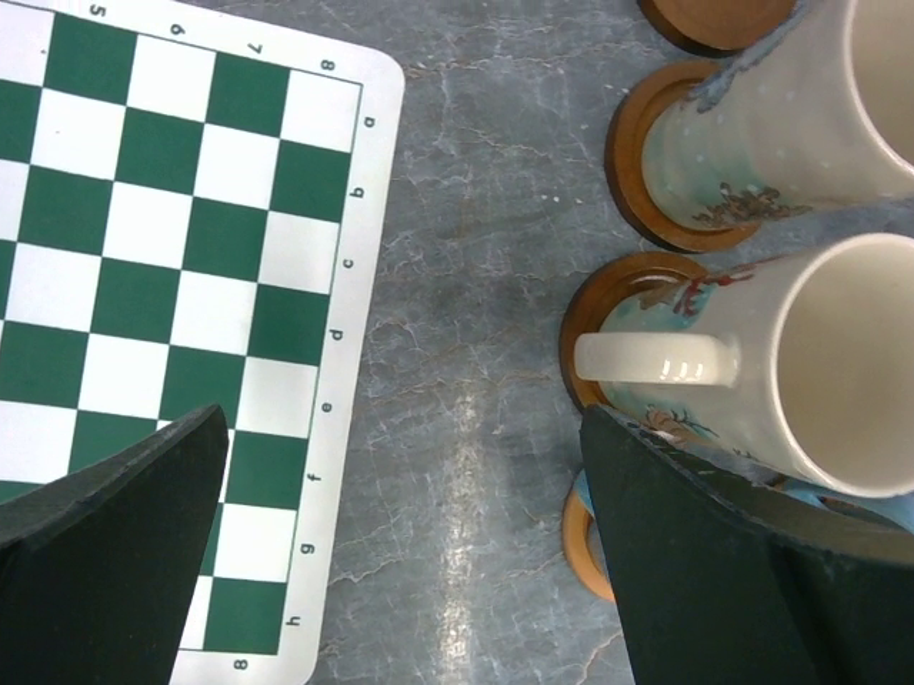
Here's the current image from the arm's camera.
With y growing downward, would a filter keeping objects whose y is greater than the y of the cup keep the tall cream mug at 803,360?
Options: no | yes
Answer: yes
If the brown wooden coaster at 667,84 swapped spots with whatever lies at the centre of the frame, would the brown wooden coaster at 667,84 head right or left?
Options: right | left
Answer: left
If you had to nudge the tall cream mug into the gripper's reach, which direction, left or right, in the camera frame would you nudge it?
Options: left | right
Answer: left
